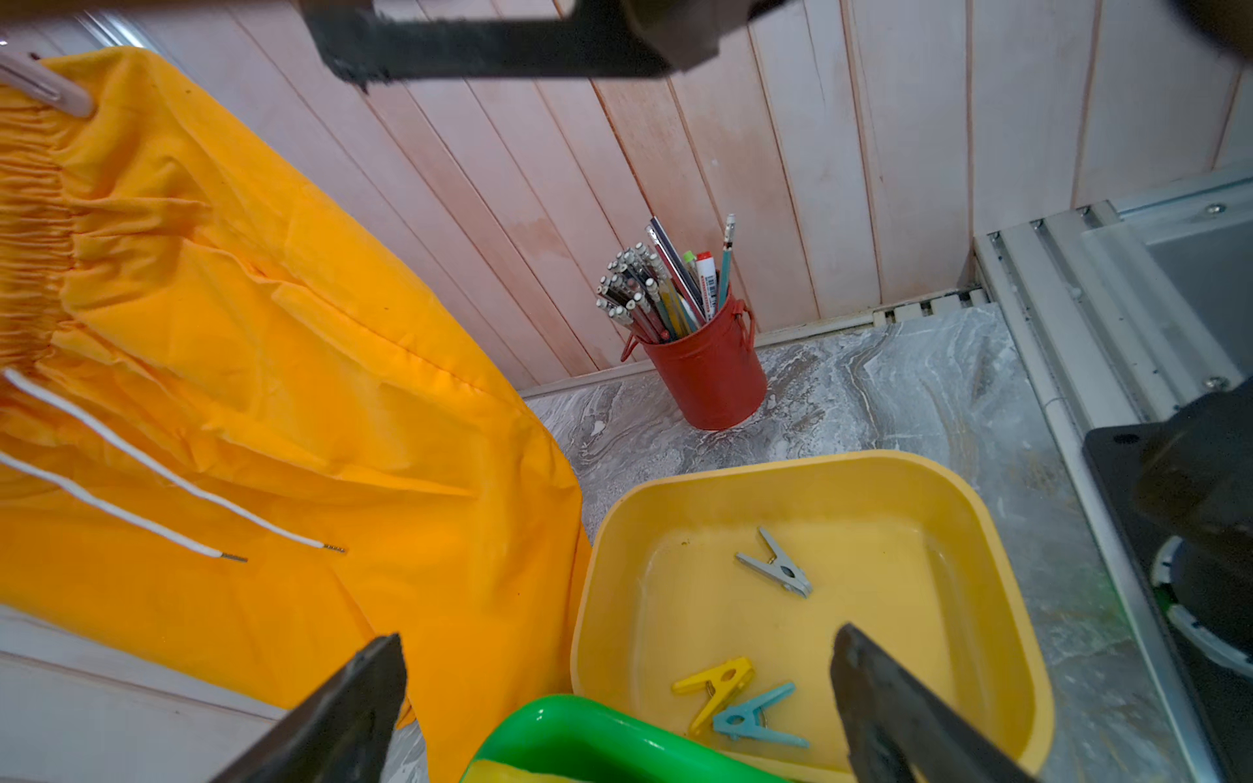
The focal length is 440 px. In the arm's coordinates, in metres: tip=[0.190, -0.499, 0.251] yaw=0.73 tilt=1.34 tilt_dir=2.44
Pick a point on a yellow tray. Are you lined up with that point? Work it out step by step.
Yellow tray: pixel (780, 469)
Going straight down, the gripper lands: below the picture
Error right in the picture ≈ 0.029 m
Error up in the picture ≈ 0.159 m
Picture right, in the arm's axes = (cos(yaw), sin(yaw)) = (cos(0.73), sin(0.73)) = (0.745, 0.667)
Picture up, in the arm's axes = (-sin(yaw), cos(yaw)) = (-0.667, 0.745)
Move = error right · picture right + error up · picture up = 0.029 · (0.745, 0.667) + 0.159 · (-0.667, 0.745) = (-0.084, 0.138) m
New position = tip + move = (0.190, -0.499) + (-0.084, 0.138) = (0.106, -0.361) m
Length of the move = √((-0.084)² + 0.138²) = 0.162 m
Lined up (within 0.02 m)? 0.162 ≥ 0.02, so no
